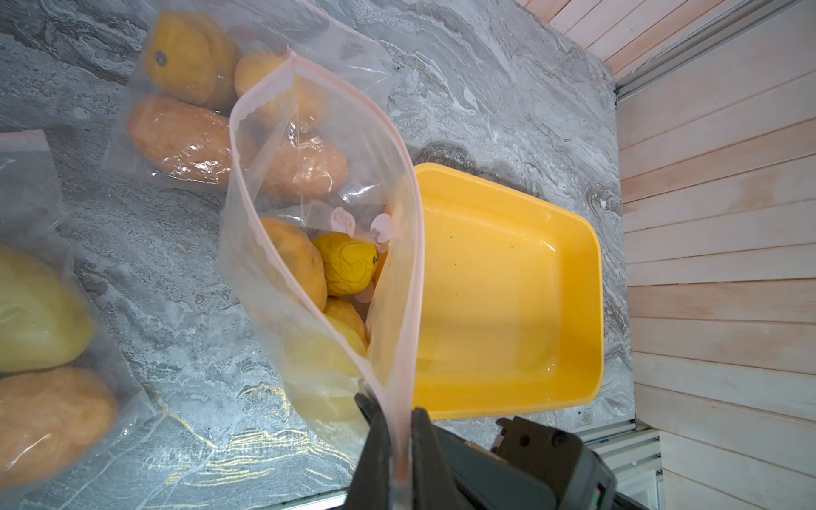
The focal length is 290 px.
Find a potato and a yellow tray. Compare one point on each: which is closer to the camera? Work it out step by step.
Potato: pixel (179, 135), depth ≈ 22.0 cm
Yellow tray: pixel (511, 332), depth ≈ 42.4 cm
Compare the depths: 22.0 < 42.4
Answer: potato
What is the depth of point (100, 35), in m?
0.249
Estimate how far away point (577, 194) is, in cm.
53.8
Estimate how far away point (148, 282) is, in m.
0.246
